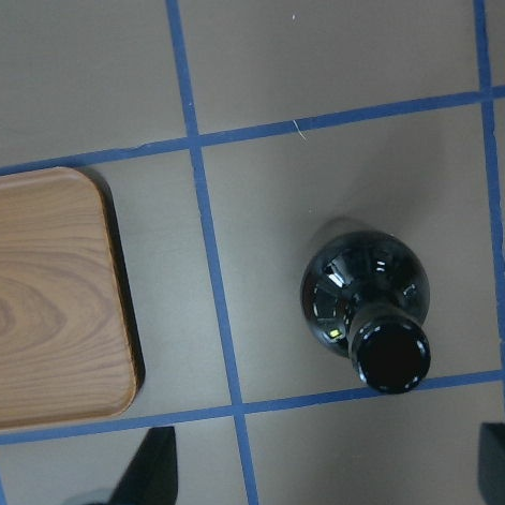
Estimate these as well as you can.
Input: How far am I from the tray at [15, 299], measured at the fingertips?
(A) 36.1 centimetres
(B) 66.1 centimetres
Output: (A)
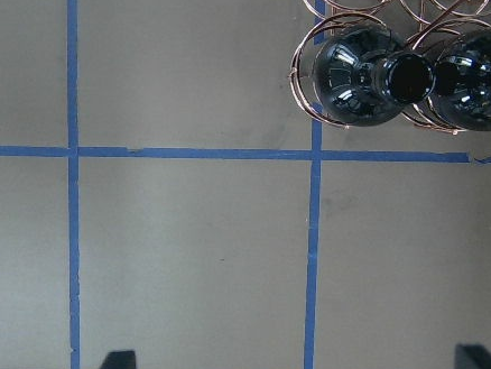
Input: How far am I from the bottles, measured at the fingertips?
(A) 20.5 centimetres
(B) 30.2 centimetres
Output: (A)
